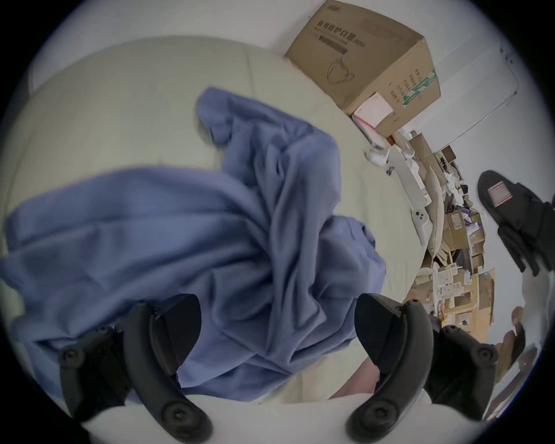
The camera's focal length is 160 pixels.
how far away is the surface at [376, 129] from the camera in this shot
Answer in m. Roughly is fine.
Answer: About 0.64 metres.
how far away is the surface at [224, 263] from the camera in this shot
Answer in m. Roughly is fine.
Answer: About 0.13 metres.
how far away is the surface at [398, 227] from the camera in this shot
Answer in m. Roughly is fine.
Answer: About 0.34 metres.
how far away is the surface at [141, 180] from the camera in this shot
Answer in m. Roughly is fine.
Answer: About 0.11 metres.
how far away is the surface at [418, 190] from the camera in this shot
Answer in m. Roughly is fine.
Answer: About 0.47 metres.
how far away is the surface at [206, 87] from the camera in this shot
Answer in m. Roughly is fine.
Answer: About 0.20 metres.
